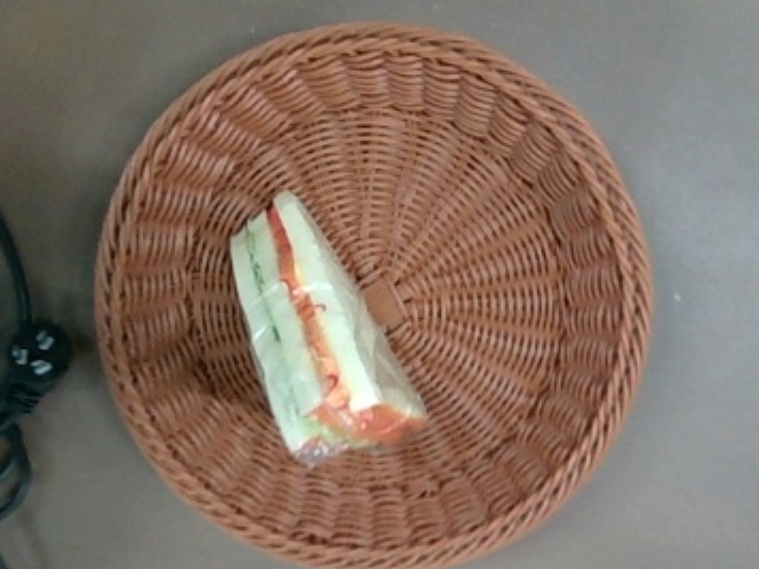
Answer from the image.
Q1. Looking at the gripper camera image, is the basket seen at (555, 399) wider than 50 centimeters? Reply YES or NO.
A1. NO

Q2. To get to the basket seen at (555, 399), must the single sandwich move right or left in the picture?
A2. right

